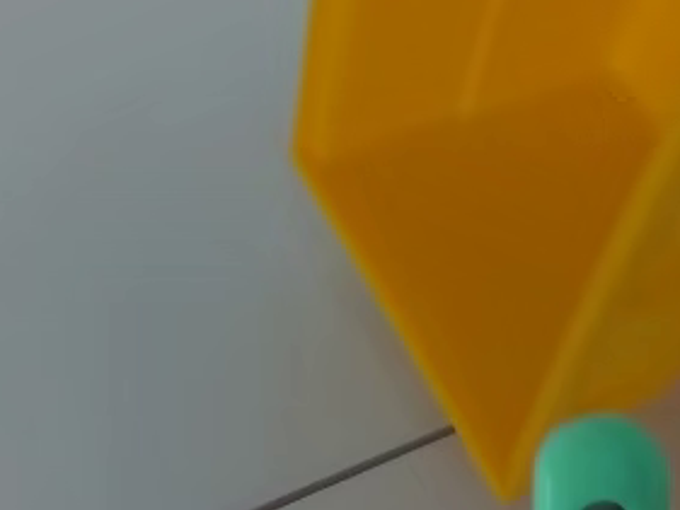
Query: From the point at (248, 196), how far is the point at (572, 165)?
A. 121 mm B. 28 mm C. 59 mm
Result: A. 121 mm
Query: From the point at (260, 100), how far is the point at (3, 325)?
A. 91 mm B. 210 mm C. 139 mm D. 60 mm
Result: C. 139 mm
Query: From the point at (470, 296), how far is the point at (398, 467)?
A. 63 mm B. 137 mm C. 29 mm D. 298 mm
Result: A. 63 mm
